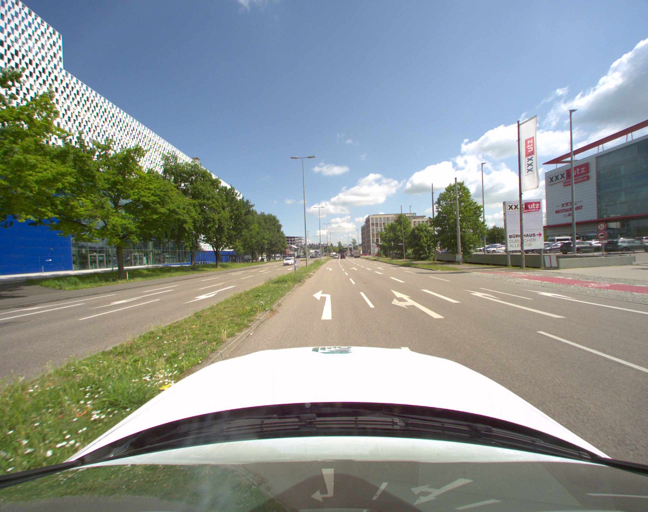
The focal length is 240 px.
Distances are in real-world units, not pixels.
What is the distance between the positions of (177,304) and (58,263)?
124ft

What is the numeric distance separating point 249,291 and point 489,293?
952 cm

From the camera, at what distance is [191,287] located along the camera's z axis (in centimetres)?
1498

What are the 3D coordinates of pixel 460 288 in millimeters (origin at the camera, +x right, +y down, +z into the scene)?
(6154, 1549, 11328)

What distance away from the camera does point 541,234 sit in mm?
20557

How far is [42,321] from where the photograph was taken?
23.5 ft

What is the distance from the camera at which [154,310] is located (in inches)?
297

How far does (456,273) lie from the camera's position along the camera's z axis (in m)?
19.4

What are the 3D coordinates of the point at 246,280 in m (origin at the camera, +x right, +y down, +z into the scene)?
(-5.94, 1.87, 17.59)

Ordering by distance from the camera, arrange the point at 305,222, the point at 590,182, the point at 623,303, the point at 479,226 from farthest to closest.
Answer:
the point at 590,182, the point at 479,226, the point at 305,222, the point at 623,303

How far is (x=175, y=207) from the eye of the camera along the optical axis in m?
22.6

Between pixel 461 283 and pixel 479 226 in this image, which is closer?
pixel 461 283

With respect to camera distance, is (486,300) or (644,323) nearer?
(644,323)

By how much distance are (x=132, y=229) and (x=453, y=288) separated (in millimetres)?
24227

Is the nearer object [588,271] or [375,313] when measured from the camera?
[375,313]

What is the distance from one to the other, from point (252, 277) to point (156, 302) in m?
10.2

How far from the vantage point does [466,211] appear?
1125 inches

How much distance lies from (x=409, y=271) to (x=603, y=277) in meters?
11.8

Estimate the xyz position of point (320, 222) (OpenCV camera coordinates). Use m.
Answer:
(-1.87, -7.04, 53.78)

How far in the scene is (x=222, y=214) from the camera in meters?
36.0

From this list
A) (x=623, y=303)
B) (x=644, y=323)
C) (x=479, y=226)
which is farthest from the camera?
(x=479, y=226)

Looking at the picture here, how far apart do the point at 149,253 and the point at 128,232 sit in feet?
157

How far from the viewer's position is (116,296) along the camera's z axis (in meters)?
12.9
